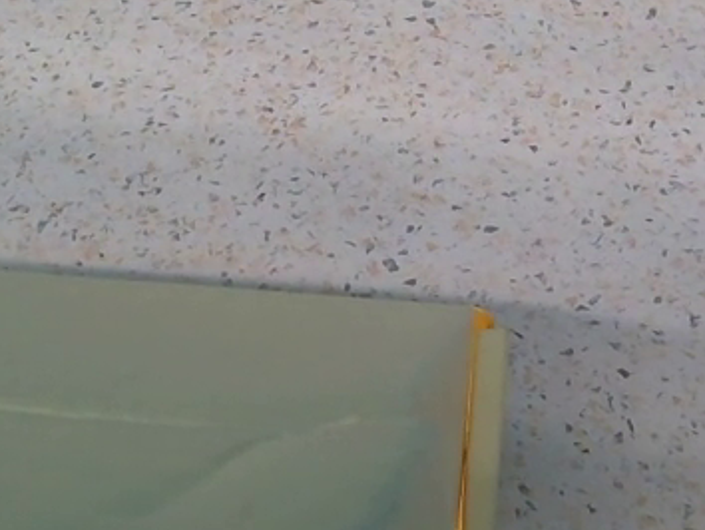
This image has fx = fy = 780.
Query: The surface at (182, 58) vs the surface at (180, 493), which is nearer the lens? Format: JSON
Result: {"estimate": "surface at (180, 493)"}
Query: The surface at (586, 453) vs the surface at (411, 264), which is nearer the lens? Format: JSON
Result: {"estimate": "surface at (586, 453)"}
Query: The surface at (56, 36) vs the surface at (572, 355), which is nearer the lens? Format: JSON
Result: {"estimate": "surface at (572, 355)"}
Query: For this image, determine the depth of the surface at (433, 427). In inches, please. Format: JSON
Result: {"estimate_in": 7.0}
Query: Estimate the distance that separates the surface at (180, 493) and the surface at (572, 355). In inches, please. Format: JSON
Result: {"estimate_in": 3.8}
